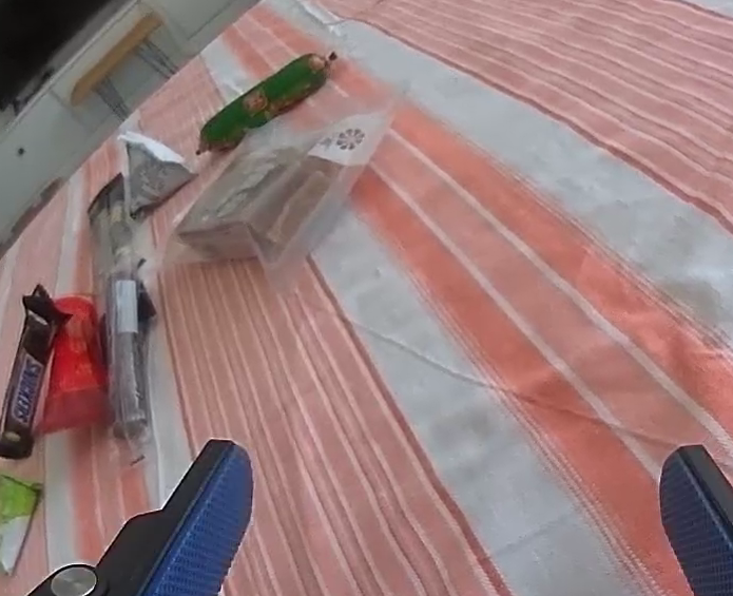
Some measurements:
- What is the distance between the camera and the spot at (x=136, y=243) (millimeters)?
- The camera is separated from the spot at (x=136, y=243) by 414 millimeters.
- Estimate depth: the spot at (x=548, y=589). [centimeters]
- From the lens, the spot at (x=548, y=589) is about 14.0 centimeters away.
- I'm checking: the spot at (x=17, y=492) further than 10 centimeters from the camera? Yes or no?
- yes
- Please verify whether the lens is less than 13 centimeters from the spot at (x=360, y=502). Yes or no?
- no
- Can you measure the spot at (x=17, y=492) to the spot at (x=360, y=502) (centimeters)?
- The actual distance between the spot at (x=17, y=492) and the spot at (x=360, y=502) is close to 22.7 centimeters.
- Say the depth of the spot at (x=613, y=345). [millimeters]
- The spot at (x=613, y=345) appears at a camera distance of 168 millimeters.
